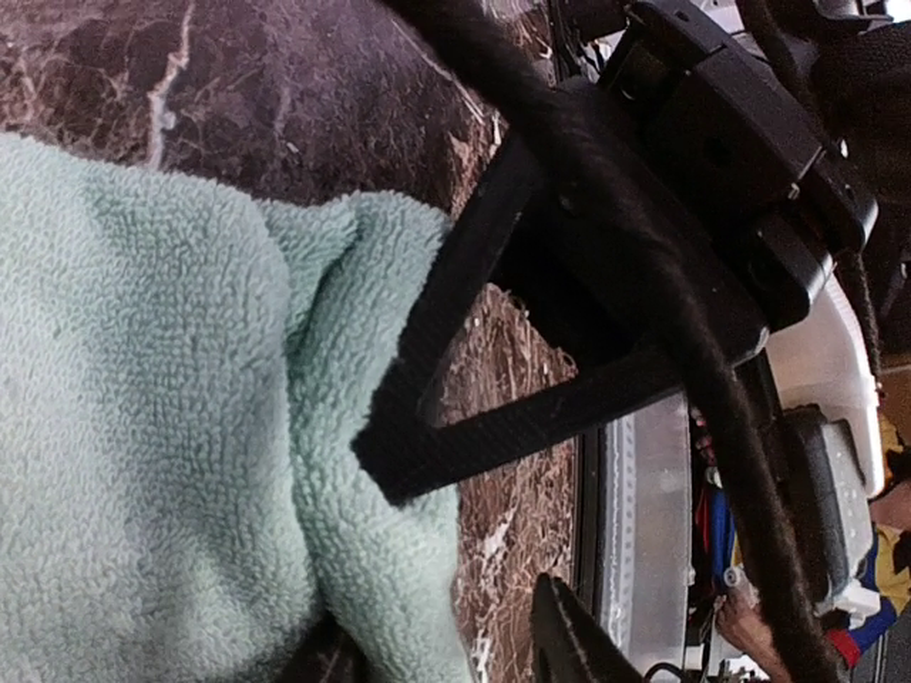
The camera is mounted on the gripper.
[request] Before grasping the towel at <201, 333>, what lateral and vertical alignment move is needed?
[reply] 4.0 cm left, 6.0 cm up.
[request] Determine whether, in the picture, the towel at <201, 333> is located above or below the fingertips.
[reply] Above.
